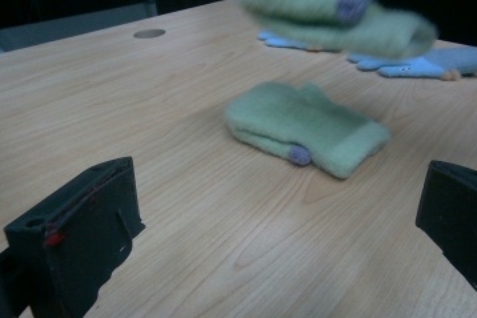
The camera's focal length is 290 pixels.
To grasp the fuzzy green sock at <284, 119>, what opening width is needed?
4.1 inches

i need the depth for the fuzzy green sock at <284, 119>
8.3 inches

